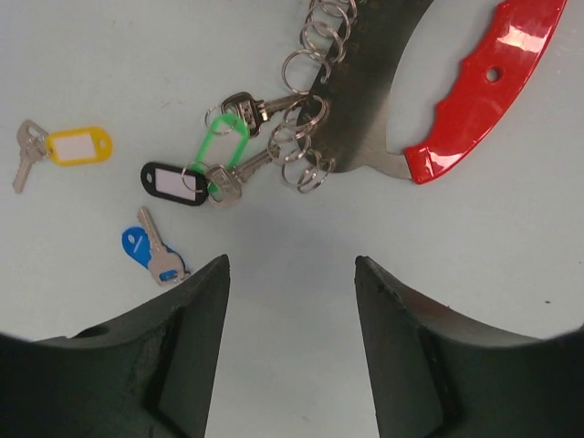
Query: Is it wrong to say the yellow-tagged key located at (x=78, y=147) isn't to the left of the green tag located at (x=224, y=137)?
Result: Yes.
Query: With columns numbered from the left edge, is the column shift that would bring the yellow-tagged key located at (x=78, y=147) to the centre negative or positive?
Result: Positive.
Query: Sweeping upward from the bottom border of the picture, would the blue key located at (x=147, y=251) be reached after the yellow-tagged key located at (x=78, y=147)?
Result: No.
